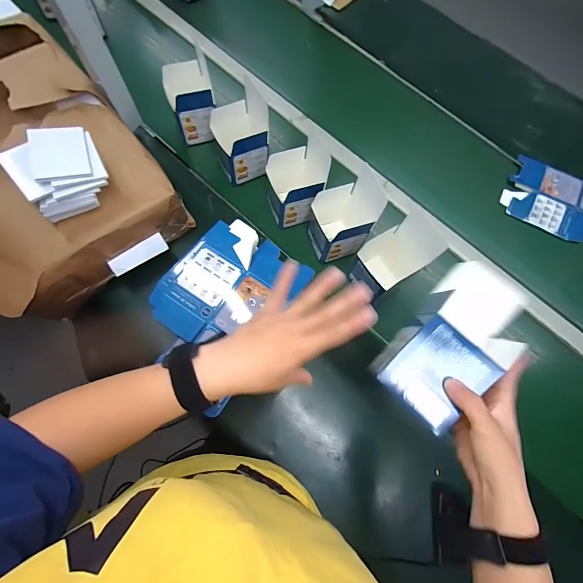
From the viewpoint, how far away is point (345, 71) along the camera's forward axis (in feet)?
2.616

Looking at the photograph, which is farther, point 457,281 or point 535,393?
point 535,393

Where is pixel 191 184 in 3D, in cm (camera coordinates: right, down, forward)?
(-20.4, -21.7, 65.2)

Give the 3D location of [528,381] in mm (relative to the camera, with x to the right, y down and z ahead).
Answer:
(489, 186, 658)

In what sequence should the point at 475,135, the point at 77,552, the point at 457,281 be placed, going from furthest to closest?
the point at 475,135 > the point at 457,281 > the point at 77,552

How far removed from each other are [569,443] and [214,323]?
72.5cm

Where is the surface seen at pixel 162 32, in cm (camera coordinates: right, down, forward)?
(-32.0, -64.4, 79.4)

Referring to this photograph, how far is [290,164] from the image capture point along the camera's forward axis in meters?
0.591

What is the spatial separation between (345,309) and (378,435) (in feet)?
1.434

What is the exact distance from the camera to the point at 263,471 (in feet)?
1.308

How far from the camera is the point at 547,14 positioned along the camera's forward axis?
184.2cm

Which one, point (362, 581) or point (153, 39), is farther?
point (153, 39)

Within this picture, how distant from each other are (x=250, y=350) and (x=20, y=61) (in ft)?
2.062

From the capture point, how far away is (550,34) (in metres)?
1.900

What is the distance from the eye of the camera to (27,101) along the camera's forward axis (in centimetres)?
54.2

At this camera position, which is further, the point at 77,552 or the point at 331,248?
the point at 331,248

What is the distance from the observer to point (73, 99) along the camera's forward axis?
1.921 ft

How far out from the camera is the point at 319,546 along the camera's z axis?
0.778 feet

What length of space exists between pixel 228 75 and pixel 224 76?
0.012 meters

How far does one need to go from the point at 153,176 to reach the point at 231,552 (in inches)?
21.06

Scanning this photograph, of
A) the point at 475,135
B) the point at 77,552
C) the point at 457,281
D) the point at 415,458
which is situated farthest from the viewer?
the point at 475,135

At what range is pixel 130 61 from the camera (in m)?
0.746

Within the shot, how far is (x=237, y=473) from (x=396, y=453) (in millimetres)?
371
